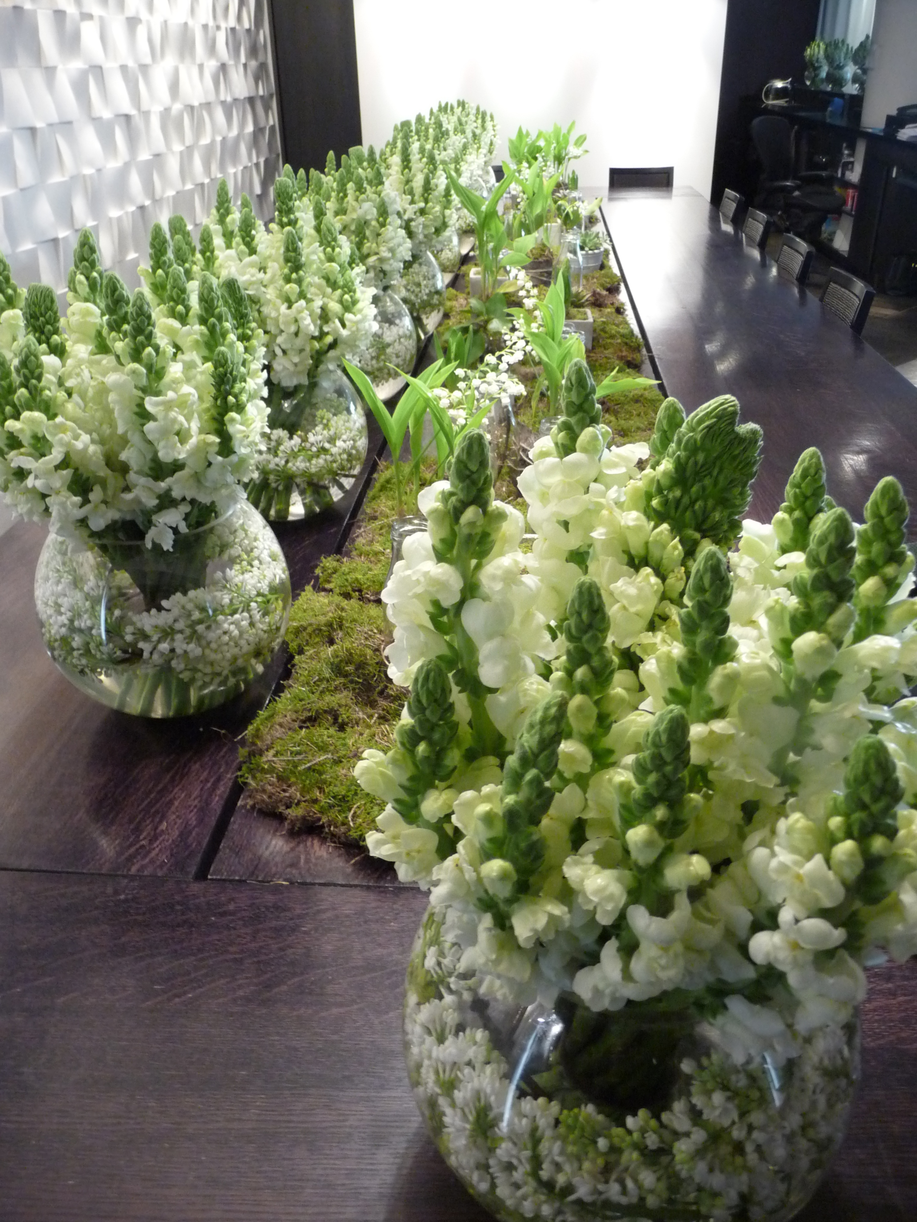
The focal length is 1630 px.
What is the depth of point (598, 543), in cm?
95.5
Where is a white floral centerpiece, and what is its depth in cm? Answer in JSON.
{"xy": [301, 342], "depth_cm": 168.8}
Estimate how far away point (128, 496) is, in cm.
129.3
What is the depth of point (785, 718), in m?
0.861
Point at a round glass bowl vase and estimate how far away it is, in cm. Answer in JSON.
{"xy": [165, 615], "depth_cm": 135.9}
